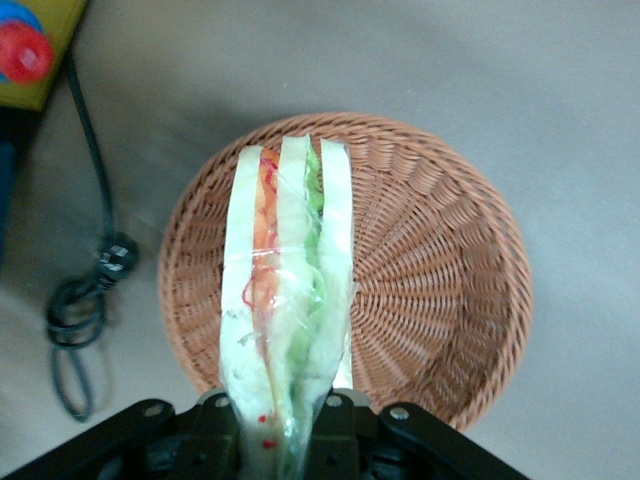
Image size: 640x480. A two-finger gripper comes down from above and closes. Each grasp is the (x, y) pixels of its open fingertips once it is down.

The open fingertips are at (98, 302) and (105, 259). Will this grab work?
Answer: No

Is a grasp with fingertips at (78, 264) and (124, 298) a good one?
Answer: Yes

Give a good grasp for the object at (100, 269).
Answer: [[58, 265], [120, 310]]

